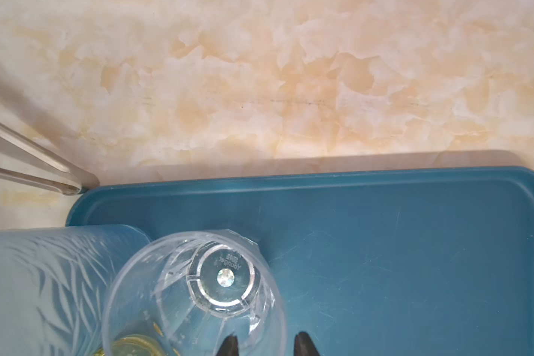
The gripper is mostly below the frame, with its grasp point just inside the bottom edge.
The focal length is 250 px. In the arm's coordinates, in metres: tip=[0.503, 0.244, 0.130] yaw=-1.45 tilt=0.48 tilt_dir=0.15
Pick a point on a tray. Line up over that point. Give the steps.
Tray: at (421, 262)
Going straight down, the gripper lands at: (270, 277)
Error right in the image: about 0.123 m
Error up in the image: about 0.012 m
Image right, in the arm's axes = (cos(yaw), sin(yaw)) = (cos(-1.45), sin(-1.45)) = (0.121, -0.993)
Image up, in the arm's axes = (-sin(yaw), cos(yaw)) = (0.993, 0.121)
Move = error right * image right + error up * image up = 0.123 * (0.121, -0.993) + 0.012 * (0.993, 0.121) = (0.027, -0.121) m
New position = tip + move = (0.503, 0.244) + (0.027, -0.121) = (0.530, 0.123) m
Length of the move = sqrt(0.027^2 + (-0.121)^2) = 0.124 m
Lined up before the move (within 0.02 m)? 0.124 >= 0.02, so no
